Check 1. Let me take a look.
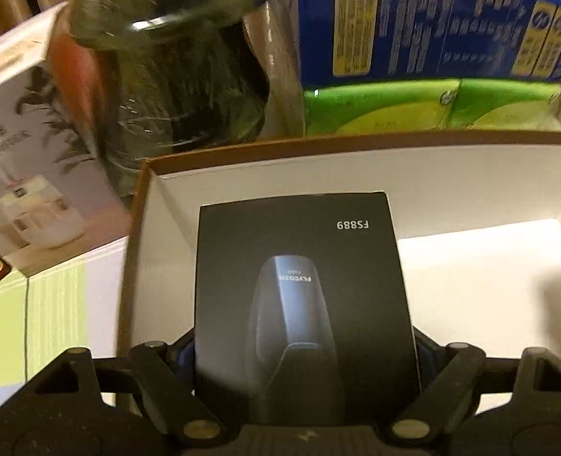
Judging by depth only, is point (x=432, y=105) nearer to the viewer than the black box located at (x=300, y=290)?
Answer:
No
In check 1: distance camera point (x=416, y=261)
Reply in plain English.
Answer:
Roughly 26.6 centimetres.
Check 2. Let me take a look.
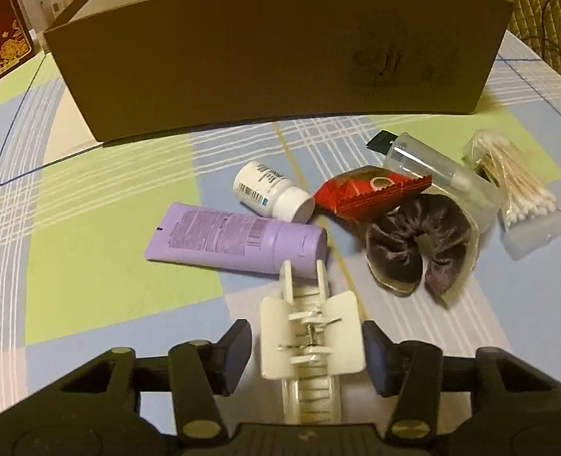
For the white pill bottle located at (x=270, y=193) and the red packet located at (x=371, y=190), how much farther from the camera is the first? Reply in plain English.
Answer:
Something like 3.3 centimetres.
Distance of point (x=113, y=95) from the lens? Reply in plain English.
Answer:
I'd estimate 24.3 centimetres.
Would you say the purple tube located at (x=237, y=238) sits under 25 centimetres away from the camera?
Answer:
Yes
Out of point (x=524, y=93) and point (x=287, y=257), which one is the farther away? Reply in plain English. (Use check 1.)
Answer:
I'd go with point (x=524, y=93).
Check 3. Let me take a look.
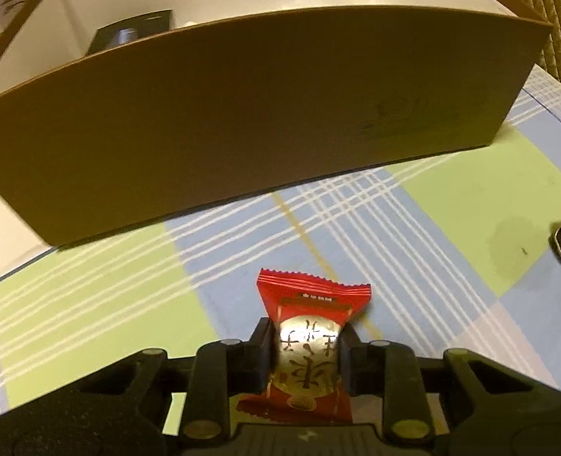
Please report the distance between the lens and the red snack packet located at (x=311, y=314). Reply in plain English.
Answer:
Roughly 13.6 centimetres from the viewpoint.
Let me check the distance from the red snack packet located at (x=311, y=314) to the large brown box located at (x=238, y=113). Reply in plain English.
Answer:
Best guess: 9.9 centimetres.
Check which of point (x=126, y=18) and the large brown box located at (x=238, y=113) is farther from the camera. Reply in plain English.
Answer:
That's point (x=126, y=18).
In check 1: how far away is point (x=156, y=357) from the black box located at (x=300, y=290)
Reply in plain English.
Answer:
Looks like 5.0 centimetres.
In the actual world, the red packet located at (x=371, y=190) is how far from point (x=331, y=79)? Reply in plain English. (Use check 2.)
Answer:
I'd say 11.9 centimetres.
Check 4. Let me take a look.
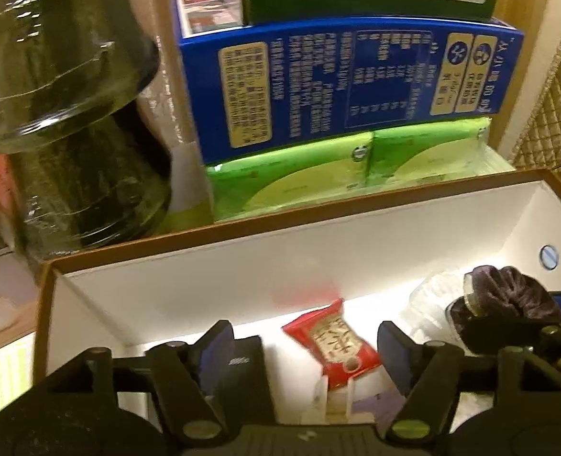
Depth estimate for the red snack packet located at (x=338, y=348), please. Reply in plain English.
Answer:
Roughly 22.9 centimetres.
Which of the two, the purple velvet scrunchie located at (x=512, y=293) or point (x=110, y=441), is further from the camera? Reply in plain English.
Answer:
I think the purple velvet scrunchie located at (x=512, y=293).
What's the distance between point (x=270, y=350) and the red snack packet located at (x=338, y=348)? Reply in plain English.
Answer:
Roughly 5.3 centimetres in a straight line.
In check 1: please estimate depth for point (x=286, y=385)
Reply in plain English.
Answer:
Roughly 9.8 centimetres.
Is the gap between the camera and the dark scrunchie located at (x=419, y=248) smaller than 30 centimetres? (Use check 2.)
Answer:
Yes
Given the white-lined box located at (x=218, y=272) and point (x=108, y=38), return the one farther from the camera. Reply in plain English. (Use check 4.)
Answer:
The white-lined box located at (x=218, y=272) is further.
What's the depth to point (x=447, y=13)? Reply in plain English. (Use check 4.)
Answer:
That's 20.7 centimetres.
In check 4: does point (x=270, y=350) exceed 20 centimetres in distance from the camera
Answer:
Yes
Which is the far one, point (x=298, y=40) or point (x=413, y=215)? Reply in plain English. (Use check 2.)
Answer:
Point (x=298, y=40), I'd say.
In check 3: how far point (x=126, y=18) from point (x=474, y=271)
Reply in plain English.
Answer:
Straight line: 38.9 centimetres.
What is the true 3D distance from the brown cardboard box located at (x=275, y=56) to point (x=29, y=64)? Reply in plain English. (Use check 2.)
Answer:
It's about 44.2 centimetres.
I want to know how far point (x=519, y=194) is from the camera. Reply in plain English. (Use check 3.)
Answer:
Looks like 22.3 centimetres.
